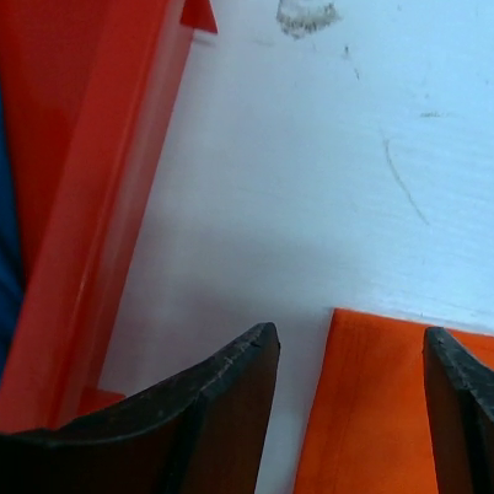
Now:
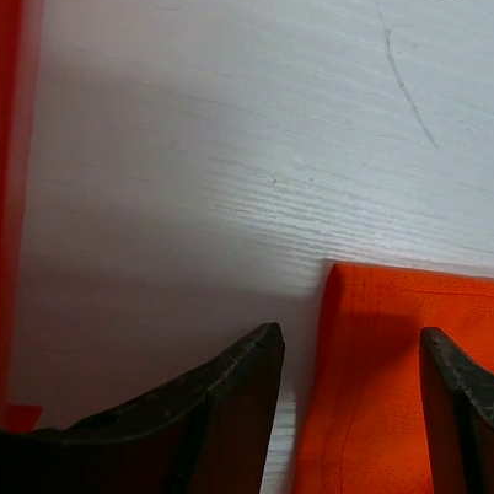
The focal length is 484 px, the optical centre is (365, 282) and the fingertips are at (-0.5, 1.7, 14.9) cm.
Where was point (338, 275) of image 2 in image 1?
[337, 318]
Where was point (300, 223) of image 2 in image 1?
[311, 278]
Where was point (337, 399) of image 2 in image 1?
[332, 422]
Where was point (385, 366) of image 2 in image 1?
[375, 400]
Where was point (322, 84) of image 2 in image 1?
[334, 178]
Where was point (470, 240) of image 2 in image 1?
[459, 299]
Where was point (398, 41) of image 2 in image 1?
[395, 147]
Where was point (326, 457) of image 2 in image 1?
[320, 474]
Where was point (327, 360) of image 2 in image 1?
[323, 389]
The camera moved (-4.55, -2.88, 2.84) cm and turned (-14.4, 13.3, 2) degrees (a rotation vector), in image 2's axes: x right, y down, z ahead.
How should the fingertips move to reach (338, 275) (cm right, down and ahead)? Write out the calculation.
In image 1: (337, 318)
Lens distortion: small
With the camera's turn undone = (337, 318) rotated by (14.4, -13.3, -2) degrees = (218, 197)
Shift in x = 218 - 338 = -120 px
Pixels from centre = 218 - 365 = -147 px
Depth = (focal length * move right - pixels from centre * move ahead) / shift = (484 * (-4.55) - (-147) * 2.84) / (-120) = (-2202.2 - (-417.48)) / (-120) = -1784.72 / (-120) = 14.9 cm
Right of the camera = (x - centre x) * depth / focal length = (338 - 365) * 14.9 / 484 = -0.8 cm
Down from the camera = (y - centre y) * depth / focal length = (275 - 282) * 14.9 / 484 = -0.2 cm
From the fingertips = (right, down, depth) - fingertips = (-0.8, -0.2, 14.9) - (-0.5, 1.7, 14.9) = (-0.3, -1.9, 0.0) cm
Between the fingers? maybe
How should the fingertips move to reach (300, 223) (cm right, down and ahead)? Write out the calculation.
In image 1: (311, 278)
Lens distortion: small
With the camera's turn undone = (311, 278) rotated by (14.4, -13.3, -2) degrees = (185, 153)
Shift in x = 185 - 300 = -115 px
Pixels from centre = 185 - 365 = -180 px
Depth = (focal length * move right - pixels from centre * move ahead) / shift = (484 * (-4.55) - (-180) * 2.84) / (-115) = (-2202.2 - (-511.2)) / (-115) = -1691 / (-115) = 14.7 cm
Right of the camera = (x - centre x) * depth / focal length = (300 - 365) * 14.7 / 484 = -2.0 cm
Down from the camera = (y - centre y) * depth / focal length = (223 - 282) * 14.7 / 484 = -1.8 cm
From the fingertips = (right, down, depth) - fingertips = (-2.0, -1.8, 14.7) - (-0.5, 1.7, 14.9) = (-1.5, -3.5, -0.2) cm
Between the fingers? no
